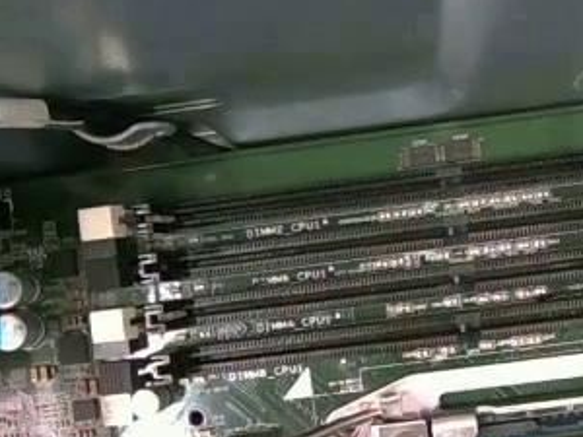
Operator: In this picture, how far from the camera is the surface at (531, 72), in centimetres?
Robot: 13.9
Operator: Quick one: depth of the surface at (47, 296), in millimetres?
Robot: 179
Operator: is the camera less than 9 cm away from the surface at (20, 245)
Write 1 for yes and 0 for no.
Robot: 0
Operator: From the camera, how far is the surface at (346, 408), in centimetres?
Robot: 16.6
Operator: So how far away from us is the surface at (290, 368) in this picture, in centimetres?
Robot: 16.9
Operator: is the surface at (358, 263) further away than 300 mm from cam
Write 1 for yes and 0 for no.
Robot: 0
